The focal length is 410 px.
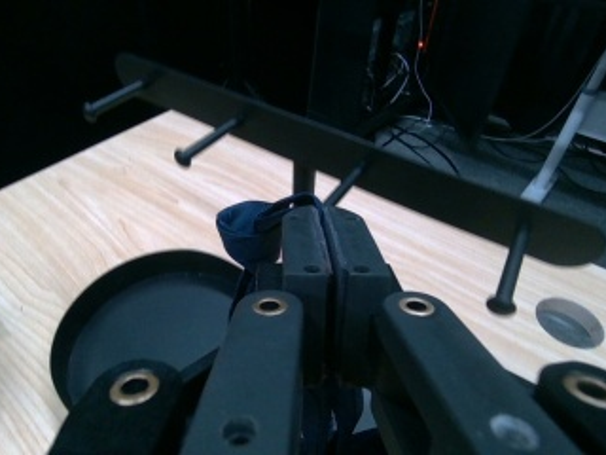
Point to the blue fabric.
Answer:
(241, 228)

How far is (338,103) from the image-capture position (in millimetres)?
1646

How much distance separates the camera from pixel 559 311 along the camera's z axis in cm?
35.3

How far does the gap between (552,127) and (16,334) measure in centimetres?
193.3

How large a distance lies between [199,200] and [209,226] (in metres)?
0.045

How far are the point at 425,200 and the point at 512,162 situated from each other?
1760mm

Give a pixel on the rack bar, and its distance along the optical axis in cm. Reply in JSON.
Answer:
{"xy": [415, 171], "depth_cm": 16.4}

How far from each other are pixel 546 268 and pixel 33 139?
3.230 feet

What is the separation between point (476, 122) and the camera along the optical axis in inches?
58.60

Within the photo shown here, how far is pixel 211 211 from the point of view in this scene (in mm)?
433

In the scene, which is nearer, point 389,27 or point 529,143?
point 389,27

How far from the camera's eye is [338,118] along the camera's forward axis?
1.687m

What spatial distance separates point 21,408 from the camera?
0.892ft

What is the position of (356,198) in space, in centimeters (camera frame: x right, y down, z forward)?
(5.9, -3.2, 45.5)

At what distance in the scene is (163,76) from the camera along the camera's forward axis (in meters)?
0.211

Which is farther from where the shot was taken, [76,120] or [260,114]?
[76,120]

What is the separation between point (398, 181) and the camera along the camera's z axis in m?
0.171

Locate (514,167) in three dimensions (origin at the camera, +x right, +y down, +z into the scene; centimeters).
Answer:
(84.6, -24.0, 168.4)
